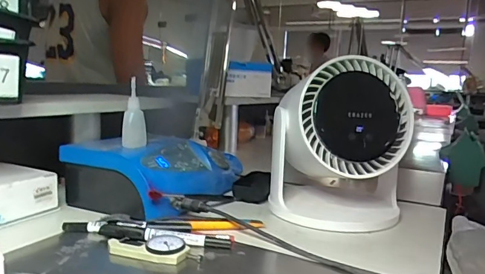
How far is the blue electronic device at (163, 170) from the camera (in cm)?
61.5
